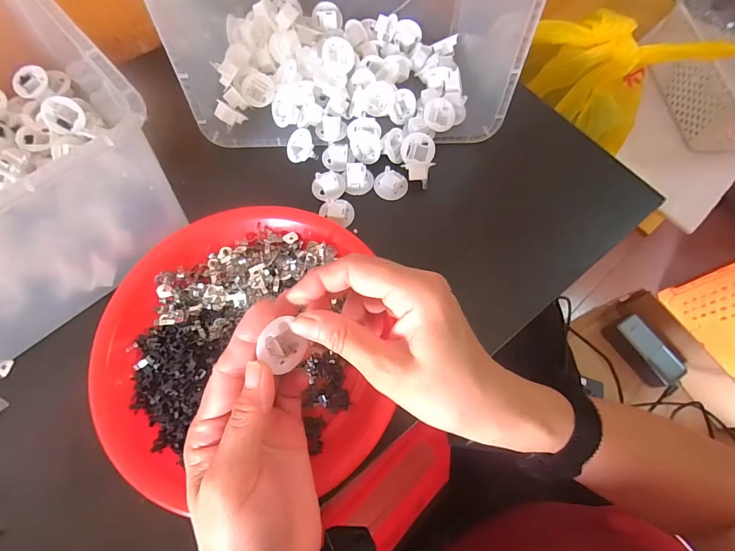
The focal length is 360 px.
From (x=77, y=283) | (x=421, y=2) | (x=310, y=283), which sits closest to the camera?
(x=310, y=283)

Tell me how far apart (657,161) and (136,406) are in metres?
0.976

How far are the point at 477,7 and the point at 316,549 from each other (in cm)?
50.2

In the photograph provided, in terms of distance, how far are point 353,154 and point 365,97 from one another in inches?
2.28

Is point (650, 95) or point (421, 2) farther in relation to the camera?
point (650, 95)

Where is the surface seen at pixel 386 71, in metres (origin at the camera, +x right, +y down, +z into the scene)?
(0.020, -0.217, 0.386)

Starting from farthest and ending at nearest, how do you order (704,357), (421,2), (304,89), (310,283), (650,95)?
1. (650,95)
2. (704,357)
3. (421,2)
4. (304,89)
5. (310,283)

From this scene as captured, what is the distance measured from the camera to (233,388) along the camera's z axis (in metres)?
0.196

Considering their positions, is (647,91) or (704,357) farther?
(647,91)

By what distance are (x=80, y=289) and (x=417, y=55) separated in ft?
1.316

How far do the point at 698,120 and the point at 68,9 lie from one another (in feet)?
3.179

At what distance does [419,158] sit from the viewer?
367 mm

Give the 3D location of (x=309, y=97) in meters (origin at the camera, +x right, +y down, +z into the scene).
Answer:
(-0.058, -0.178, 0.363)

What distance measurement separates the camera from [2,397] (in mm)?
287

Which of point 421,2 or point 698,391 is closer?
point 421,2

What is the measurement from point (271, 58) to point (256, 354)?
324mm

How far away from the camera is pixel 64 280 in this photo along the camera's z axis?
302mm

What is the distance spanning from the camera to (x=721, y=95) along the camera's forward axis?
2.070ft

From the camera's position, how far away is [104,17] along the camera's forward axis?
0.397 meters

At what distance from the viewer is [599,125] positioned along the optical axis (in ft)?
2.041

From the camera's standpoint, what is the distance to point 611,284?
1.145 meters

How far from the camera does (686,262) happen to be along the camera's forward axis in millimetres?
1413

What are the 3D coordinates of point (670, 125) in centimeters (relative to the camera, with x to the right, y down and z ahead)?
(60.8, -30.0, 72.6)
